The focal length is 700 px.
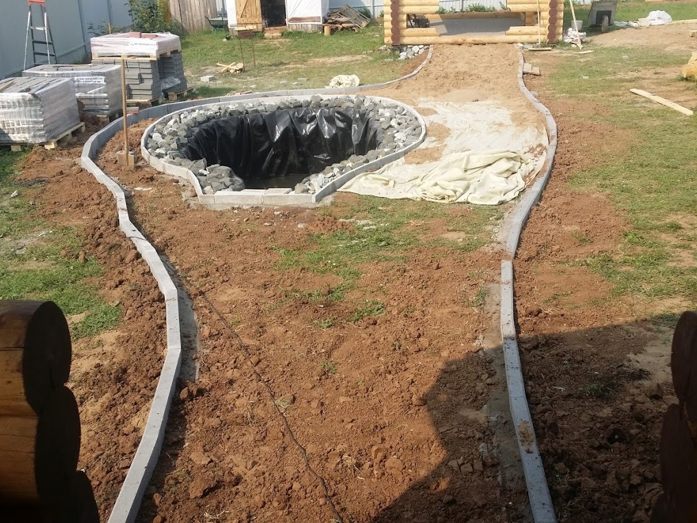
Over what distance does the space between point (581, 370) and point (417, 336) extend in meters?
1.28

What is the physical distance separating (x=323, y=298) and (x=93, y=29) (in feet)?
60.4

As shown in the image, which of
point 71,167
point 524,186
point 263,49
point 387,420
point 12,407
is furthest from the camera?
point 263,49

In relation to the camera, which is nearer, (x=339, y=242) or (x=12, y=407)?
(x=12, y=407)

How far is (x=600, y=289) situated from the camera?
5935mm

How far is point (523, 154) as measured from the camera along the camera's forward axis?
1007 centimetres

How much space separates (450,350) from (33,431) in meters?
3.85

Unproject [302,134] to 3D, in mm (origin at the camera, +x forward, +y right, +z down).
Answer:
(13559, -869, -2426)

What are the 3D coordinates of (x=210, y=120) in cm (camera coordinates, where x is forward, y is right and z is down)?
(1301, -252, -258)

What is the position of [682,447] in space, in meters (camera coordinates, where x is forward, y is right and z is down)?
(1.81, 0.88, 0.49)

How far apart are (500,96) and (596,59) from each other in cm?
472

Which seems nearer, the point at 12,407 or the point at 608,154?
the point at 12,407

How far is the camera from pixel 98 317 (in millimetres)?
6162

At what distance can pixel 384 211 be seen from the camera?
8349mm

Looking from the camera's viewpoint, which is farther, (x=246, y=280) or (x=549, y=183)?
(x=549, y=183)

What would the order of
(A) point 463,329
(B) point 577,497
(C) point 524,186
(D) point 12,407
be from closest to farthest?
(D) point 12,407 → (B) point 577,497 → (A) point 463,329 → (C) point 524,186

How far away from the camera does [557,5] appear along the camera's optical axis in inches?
744

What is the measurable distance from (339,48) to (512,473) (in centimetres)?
1898

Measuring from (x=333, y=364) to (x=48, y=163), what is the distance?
7.30 metres

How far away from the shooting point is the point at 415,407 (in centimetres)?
466

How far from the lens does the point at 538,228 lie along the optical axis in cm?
750

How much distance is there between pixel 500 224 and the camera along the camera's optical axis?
304 inches

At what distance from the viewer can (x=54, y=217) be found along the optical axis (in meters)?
8.59
